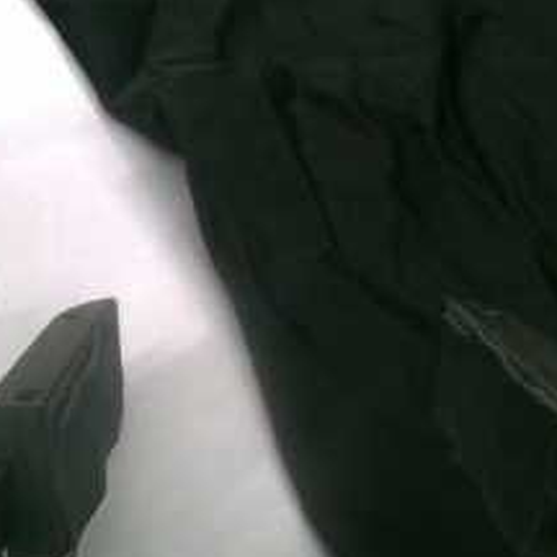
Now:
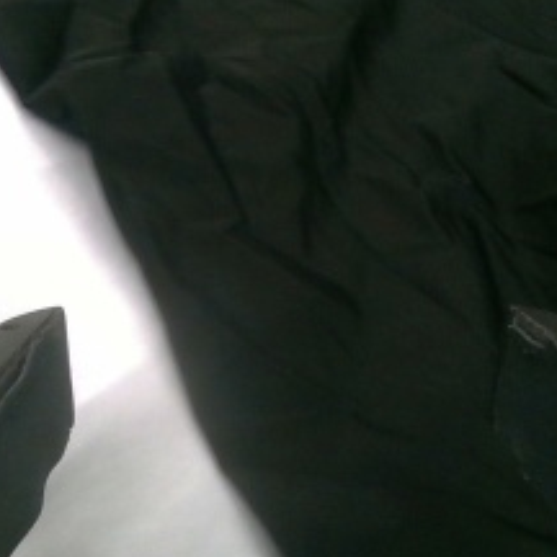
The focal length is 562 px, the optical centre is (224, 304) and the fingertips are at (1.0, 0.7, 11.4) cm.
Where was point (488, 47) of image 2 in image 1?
out of view
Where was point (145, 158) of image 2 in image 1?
[241, 176]
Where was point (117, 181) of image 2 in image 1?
[211, 200]
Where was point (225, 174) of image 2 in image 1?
[317, 195]
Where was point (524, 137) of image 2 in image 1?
out of view
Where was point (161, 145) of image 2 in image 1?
[256, 163]
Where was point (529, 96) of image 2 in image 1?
out of view
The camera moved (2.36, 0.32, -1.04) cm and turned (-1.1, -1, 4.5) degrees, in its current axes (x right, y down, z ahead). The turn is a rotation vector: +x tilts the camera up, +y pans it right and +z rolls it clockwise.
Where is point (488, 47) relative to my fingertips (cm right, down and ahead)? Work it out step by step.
Match in image 1: out of view, so can't triangulate
Estimated depth ≈ 19.6 cm
Right of the camera ≈ 9.3 cm
Down from the camera ≈ -9.1 cm
Offset = (right, down, depth) − fingertips = (9.3, -9.1, 19.6) − (1.0, 0.7, 11.4) = (8.3, -9.8, 8.2) cm
If I closed now, would that point be between the fingertips? no
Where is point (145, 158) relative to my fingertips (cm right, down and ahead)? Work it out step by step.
Match in image 1: (241, 176)
Lens distortion: small
With the camera's turn undone = (241, 176) rotated by (1.1, 1, -4.5) degrees = (240, 163)
Parallax in x = 240 − 145 = 95 px
Pixels from centre = 240 − 224 = 16 px
Depth = (focal length × move right − pixels from centre × move ahead) / parallax = (562 × 2.36 − 16 × (-1.04)) / 95 = (1326.32 − (-16.64)) / 95 = 1342.96 / 95 = 14.1 cm
Right of the camera = (x − centre x) × depth / focal length = (145 − 224) × 14.1 / 562 = -2.0 cm
Down from the camera = (y − centre y) × depth / focal length = (158 − 304) × 14.1 / 562 = -3.7 cm
Offset = (right, down, depth) − fingertips = (-2.0, -3.7, 14.1) − (1.0, 0.7, 11.4) = (-3.0, -4.4, 2.7) cm
If I closed now, would that point be between the fingertips? no
